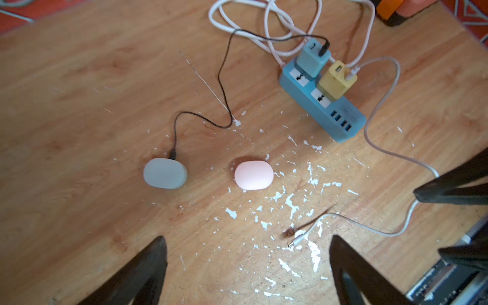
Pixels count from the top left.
hand lateral shift for the pink case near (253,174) - Right 1.0 centimetres
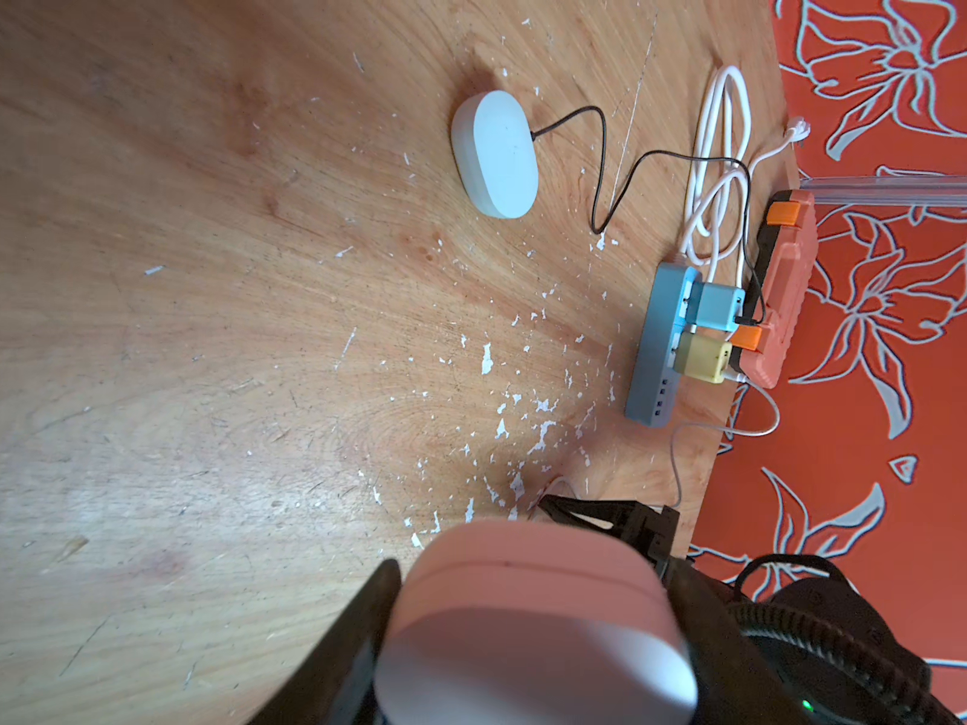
hand lateral shift for the white oval pod - Left 1.8 centimetres
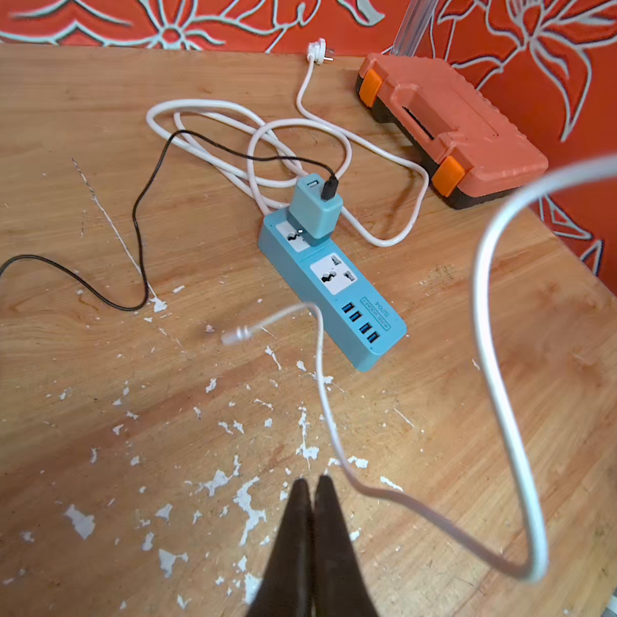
hand lateral shift for the blue power strip near (343,298) - Right 3.0 centimetres
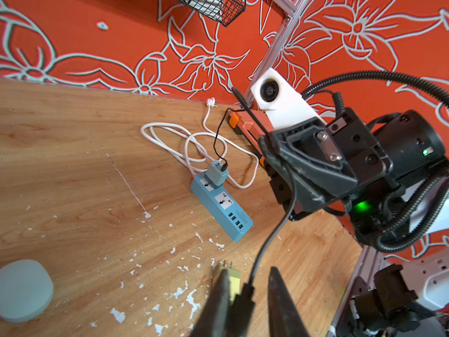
hand lateral shift for the headset case near (21,290) - Left 23.3 centimetres
